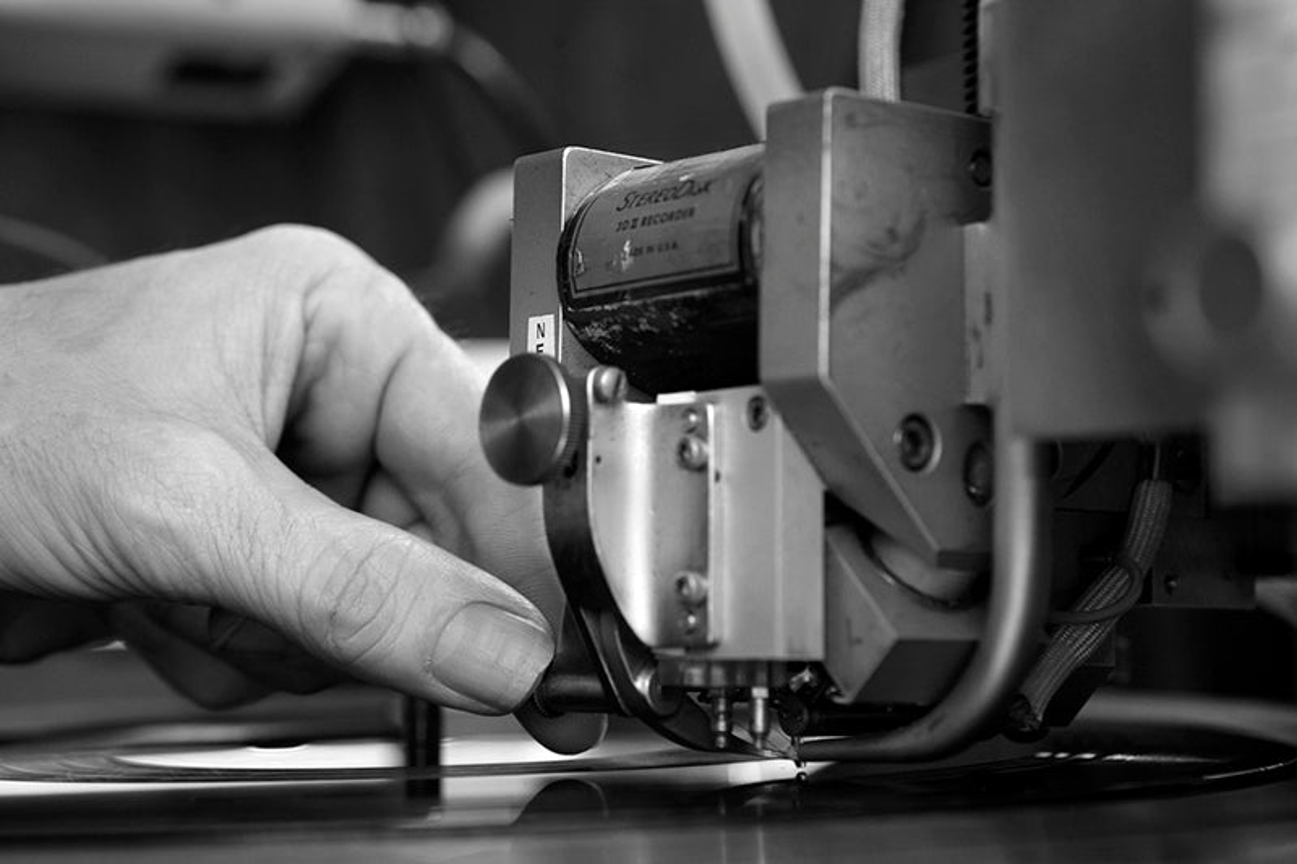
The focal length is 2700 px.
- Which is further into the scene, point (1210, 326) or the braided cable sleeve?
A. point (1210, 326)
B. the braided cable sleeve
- B.
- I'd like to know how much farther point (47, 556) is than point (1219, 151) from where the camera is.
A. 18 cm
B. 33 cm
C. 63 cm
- A.
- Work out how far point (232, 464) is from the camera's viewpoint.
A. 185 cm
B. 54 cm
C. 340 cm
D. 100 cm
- B.
